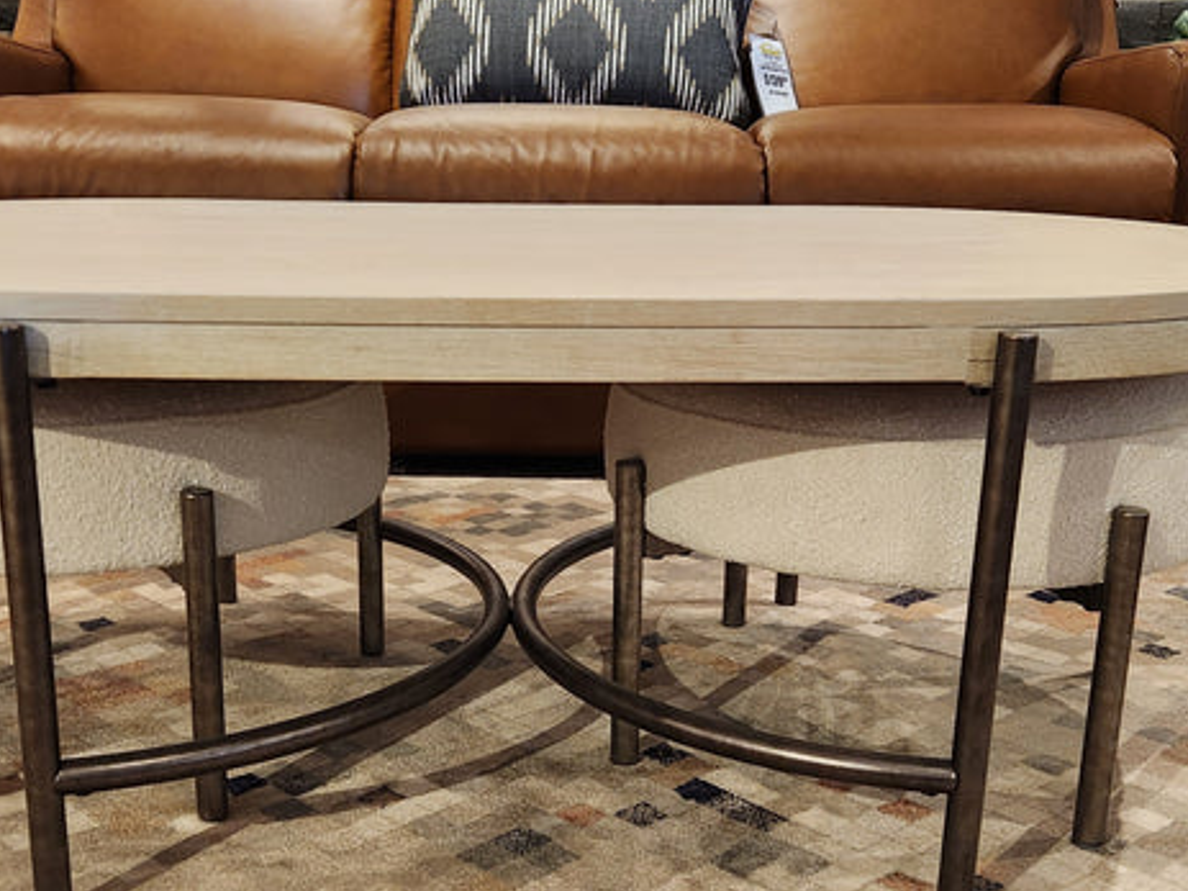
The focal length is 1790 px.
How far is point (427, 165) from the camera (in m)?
2.401
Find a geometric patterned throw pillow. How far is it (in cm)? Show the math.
Position in the image: (576, 32)
Opposite edges: (414, 21), (742, 44)
Size in the image = sqrt((742 - 414)^2 + (44 - 21)^2) = 329 px
Actual size: about 49.1 cm
Depth = focal length * actual size / size in the image = 1790 * 49.1 / 329 = 267.1 cm
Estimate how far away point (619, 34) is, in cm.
265.3
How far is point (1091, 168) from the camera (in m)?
2.374
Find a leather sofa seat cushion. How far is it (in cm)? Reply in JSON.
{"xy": [152, 147], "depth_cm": 240.8}
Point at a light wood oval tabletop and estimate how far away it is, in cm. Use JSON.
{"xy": [499, 288], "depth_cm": 129.3}
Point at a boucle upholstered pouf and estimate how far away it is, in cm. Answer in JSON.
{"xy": [88, 466], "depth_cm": 136.2}
